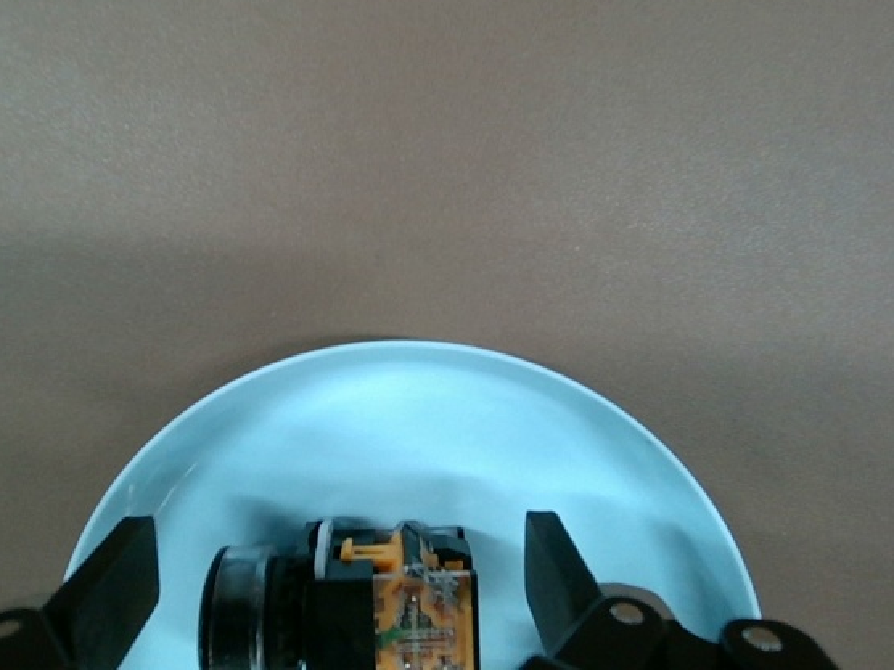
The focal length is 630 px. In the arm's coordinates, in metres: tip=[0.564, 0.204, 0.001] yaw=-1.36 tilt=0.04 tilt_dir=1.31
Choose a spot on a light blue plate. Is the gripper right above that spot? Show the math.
Light blue plate: pixel (426, 413)
Spot straight below the gripper: (345, 526)
Gap right in the picture ≈ 0.021 m
Gap up in the picture ≈ 0.028 m
Picture right, in the arm's axes = (cos(yaw), sin(yaw)) = (cos(-1.36), sin(-1.36)) = (0.209, -0.978)
Picture up, in the arm's axes = (-sin(yaw), cos(yaw)) = (0.978, 0.209)
Move = gap right × picture right + gap up × picture up = 0.021 × (0.209, -0.978) + 0.028 × (0.978, 0.209) = (0.032, -0.015) m
Goal = tip + move = (0.564, 0.204) + (0.032, -0.015) = (0.596, 0.189) m
Length of the move = √(0.032² + (-0.015)²) = 0.035 m
Lined up (within 0.02 m)? 0.035 ≥ 0.02, so no
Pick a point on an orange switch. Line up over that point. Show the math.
Orange switch: pixel (375, 606)
Spot straight below the gripper: (345, 526)
Gap right in the picture ≈ 0.009 m
Gap up in the picture ≈ -0.012 m
Picture right, in the arm's axes = (cos(yaw), sin(yaw)) = (cos(-1.36), sin(-1.36)) = (0.209, -0.978)
Picture up, in the arm's axes = (-sin(yaw), cos(yaw)) = (0.978, 0.209)
Move = gap right × picture right + gap up × picture up = 0.009 × (0.209, -0.978) + (-0.012) × (0.978, 0.209) = (-0.010, -0.011) m
Goal = tip + move = (0.564, 0.204) + (-0.010, -0.011) = (0.554, 0.193) m
Length of the move = √((-0.010)² + (-0.011)²) = 0.015 m
Lined up already (within 0.02 m)? 0.015 < 0.02, so yes
